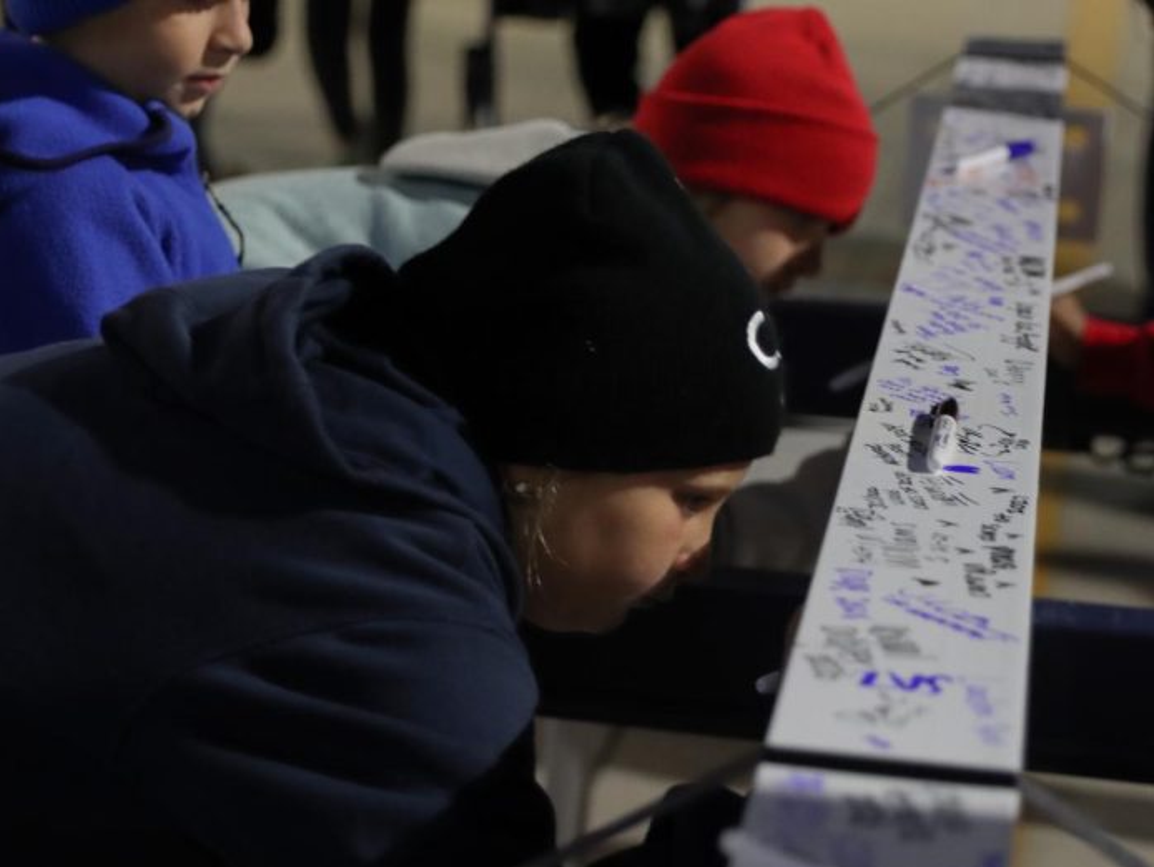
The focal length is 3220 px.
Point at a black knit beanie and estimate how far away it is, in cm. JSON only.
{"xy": [594, 320], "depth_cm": 178.1}
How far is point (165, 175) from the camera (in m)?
2.585
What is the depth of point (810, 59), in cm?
290.4
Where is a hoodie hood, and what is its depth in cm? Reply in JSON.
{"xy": [313, 380], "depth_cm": 175.8}
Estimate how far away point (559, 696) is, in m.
2.267
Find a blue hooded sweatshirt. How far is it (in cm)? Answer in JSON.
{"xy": [37, 197], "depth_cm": 248.3}
